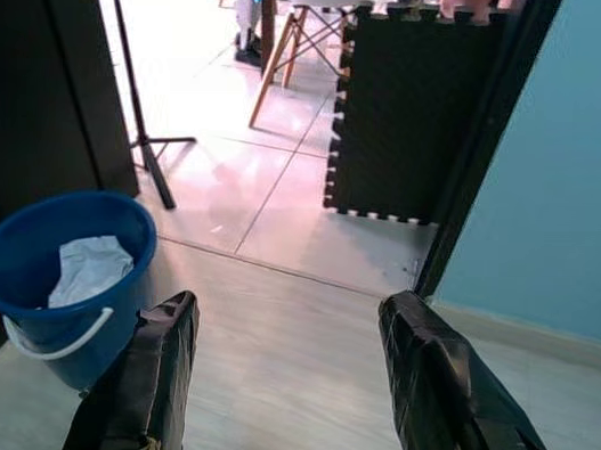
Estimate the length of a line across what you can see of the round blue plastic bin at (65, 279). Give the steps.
True size ≈ 32.5 cm
Endpoints: (13, 342), (132, 199)
Size in pixels = sqrt((132 - 13)^2 + (342 - 199)^2) = 186 px
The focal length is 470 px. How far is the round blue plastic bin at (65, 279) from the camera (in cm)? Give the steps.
Distance = focal length * true size / size in pixels = 470 * 32.5 / 186 = 82.1 cm
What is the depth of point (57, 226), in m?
0.904
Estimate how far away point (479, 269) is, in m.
0.857
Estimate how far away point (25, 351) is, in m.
0.761
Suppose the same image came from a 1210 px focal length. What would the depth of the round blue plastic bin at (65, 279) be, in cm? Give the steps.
Distance = focal length * true size / size in pixels = 1210 * 32.5 / 186 = 211.4 cm
